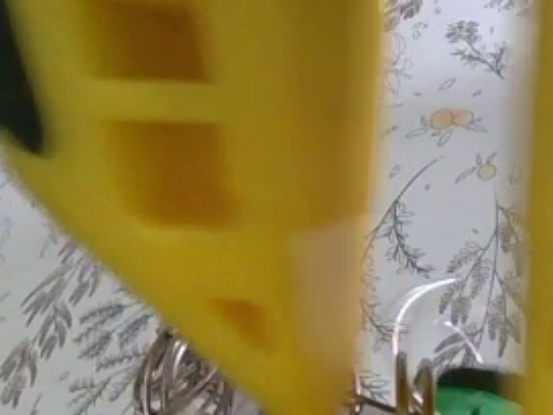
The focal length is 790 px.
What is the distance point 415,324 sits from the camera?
287 millimetres

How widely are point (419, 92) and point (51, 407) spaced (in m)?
0.209

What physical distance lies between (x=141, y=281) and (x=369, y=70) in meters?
0.030

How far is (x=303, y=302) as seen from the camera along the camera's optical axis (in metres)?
0.069

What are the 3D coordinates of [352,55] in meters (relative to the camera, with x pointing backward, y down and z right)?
(-0.073, -0.014, 0.007)

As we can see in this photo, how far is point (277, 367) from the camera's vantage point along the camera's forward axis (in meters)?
0.071

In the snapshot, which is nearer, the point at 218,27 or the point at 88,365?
the point at 218,27

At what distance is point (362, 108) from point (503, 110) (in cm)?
28.3

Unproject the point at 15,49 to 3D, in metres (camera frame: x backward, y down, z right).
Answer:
(-0.065, -0.012, -0.020)

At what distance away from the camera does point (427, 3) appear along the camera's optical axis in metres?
0.420

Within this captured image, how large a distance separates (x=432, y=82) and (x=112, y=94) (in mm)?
327

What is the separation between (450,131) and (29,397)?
0.681 feet

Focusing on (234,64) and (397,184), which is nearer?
(234,64)

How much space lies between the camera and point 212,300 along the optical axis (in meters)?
0.071

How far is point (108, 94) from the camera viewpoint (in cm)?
6.5

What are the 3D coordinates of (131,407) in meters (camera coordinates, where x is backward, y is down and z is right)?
(-0.314, 0.076, -0.054)

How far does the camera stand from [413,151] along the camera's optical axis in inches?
13.68

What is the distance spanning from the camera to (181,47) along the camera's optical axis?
6.6cm

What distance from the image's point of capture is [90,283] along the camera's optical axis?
0.372 m

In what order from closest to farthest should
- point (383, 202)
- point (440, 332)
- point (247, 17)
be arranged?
point (247, 17) → point (440, 332) → point (383, 202)

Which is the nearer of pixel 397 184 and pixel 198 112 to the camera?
pixel 198 112

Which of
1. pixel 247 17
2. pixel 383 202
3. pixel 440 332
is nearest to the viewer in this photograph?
pixel 247 17

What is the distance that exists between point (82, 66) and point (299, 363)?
3.1 cm
